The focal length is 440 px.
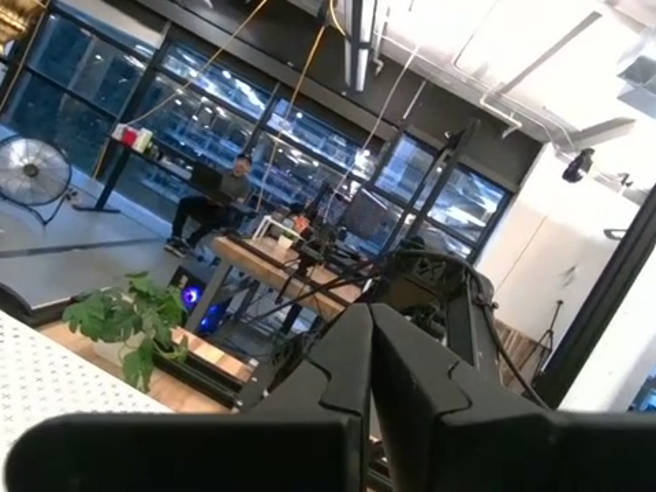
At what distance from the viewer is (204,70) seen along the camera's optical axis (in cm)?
368.1

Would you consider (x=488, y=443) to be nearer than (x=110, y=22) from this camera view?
Yes

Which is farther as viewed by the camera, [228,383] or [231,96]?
[231,96]

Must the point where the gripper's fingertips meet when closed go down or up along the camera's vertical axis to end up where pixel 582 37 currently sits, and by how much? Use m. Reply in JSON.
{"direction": "up", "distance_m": 1.218}

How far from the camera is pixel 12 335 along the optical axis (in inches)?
14.56

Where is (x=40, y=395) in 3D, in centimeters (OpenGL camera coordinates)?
(-21.0, -10.9, -32.1)

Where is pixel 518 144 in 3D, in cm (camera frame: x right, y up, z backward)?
(153.6, 82.0, -354.7)

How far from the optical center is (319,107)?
3635mm

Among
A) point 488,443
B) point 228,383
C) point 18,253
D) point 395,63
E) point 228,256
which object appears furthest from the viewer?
point 395,63

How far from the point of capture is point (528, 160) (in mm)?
3539

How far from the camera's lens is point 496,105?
11.150 ft

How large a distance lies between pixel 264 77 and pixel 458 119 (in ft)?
5.33

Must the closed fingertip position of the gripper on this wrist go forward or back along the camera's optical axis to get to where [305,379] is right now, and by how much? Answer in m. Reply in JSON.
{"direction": "back", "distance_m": 0.042}

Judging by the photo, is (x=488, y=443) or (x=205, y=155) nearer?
(x=488, y=443)

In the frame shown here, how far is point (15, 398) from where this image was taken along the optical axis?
306 millimetres

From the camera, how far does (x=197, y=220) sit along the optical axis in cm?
382.9

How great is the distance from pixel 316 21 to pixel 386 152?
1.19 m

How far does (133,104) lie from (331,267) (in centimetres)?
268.6

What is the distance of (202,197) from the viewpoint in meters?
3.76

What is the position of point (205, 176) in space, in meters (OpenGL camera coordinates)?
(-1.021, 0.576, -3.711)

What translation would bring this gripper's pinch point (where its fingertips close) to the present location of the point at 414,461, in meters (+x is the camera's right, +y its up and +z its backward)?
(0.003, -0.014, 0.039)

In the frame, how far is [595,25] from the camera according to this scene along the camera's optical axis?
2.40m

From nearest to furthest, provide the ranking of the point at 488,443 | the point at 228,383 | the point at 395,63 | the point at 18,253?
the point at 488,443 → the point at 228,383 → the point at 18,253 → the point at 395,63

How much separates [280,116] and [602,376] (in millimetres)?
3047

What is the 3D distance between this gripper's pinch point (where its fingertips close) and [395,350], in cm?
3.0

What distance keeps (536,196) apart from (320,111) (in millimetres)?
1842

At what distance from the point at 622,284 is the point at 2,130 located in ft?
14.80
